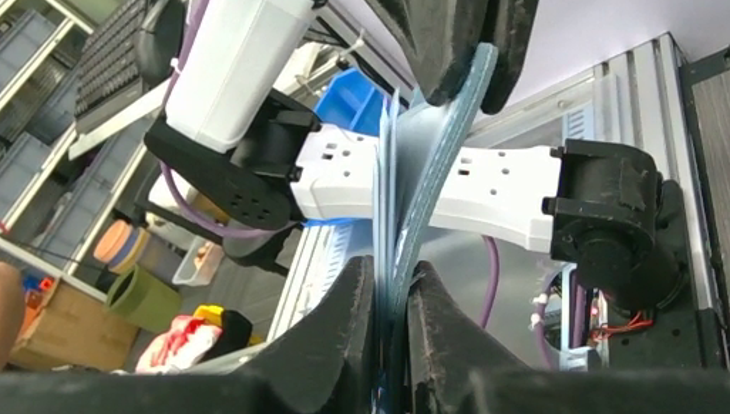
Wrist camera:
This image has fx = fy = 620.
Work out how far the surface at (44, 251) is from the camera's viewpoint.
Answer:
It's roughly 3.454 meters from the lens.
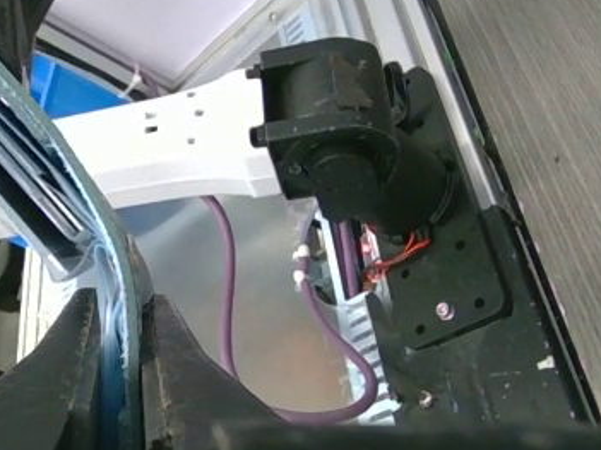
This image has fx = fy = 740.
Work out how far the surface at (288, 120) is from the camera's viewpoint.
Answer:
It's roughly 0.404 meters from the lens.
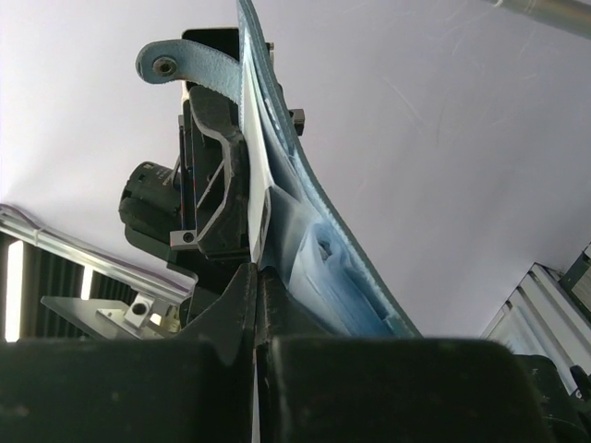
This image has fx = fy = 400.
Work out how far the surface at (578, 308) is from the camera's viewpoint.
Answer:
It's roughly 0.517 meters from the lens.
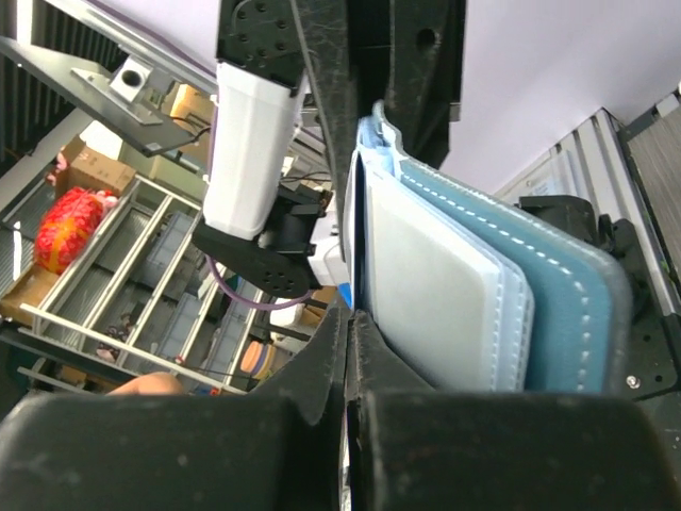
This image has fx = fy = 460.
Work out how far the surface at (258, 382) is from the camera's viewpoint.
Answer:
It's roughly 3.516 meters from the lens.
